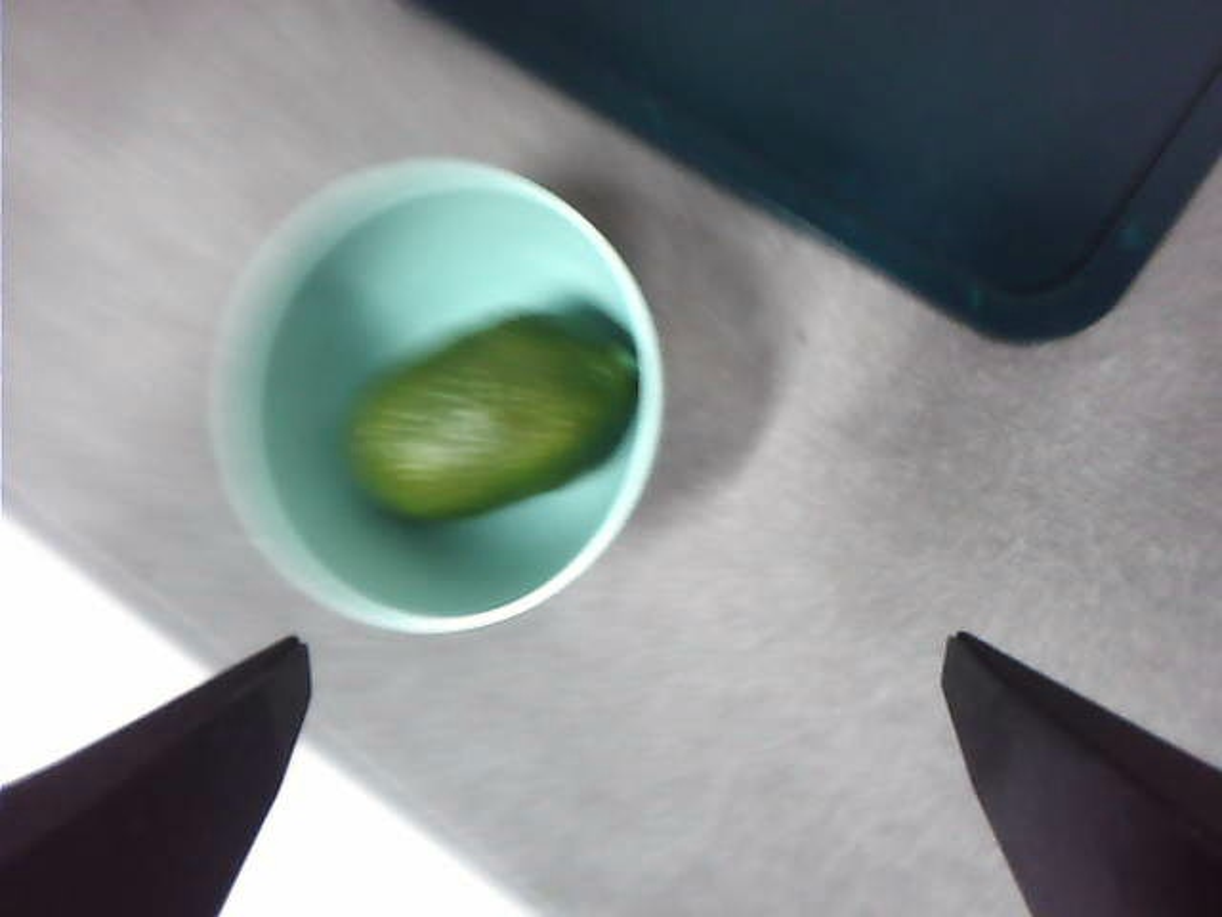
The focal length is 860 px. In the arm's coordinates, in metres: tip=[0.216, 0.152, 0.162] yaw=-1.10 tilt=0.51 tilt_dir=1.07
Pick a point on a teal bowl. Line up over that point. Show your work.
Teal bowl: at (411, 277)
Going straight down, the gripper lands at: (766, 579)
Gap right in the picture ≈ -0.103 m
Gap up in the picture ≈ 0.088 m
Picture right, in the arm's axes = (cos(yaw), sin(yaw)) = (cos(-1.10), sin(-1.10)) = (0.454, -0.891)
Picture up, in the arm's axes = (-sin(yaw), cos(yaw)) = (0.891, 0.454)
Move = gap right * picture right + gap up * picture up = -0.103 * (0.454, -0.891) + 0.088 * (0.891, 0.454) = (0.032, 0.132) m
New position = tip + move = (0.216, 0.152) + (0.032, 0.132) = (0.248, 0.284) m
Length of the move = sqrt(0.032^2 + 0.132^2) = 0.136 m
Lined up before the move (within 0.02 m)? 0.136 >= 0.02, so no
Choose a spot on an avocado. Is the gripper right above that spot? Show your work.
Avocado: at (491, 413)
Going straight down, the gripper lands at: (766, 579)
Gap right in the picture ≈ -0.067 m
Gap up in the picture ≈ 0.045 m
Picture right, in the arm's axes = (cos(yaw), sin(yaw)) = (cos(-1.10), sin(-1.10)) = (0.454, -0.891)
Picture up, in the arm's axes = (-sin(yaw), cos(yaw)) = (0.891, 0.454)
Move = gap right * picture right + gap up * picture up = -0.067 * (0.454, -0.891) + 0.045 * (0.891, 0.454) = (0.010, 0.080) m
New position = tip + move = (0.216, 0.152) + (0.010, 0.080) = (0.226, 0.232) m
Length of the move = sqrt(0.010^2 + 0.080^2) = 0.081 m
Lined up (within 0.02 m)? 0.081 >= 0.02, so no
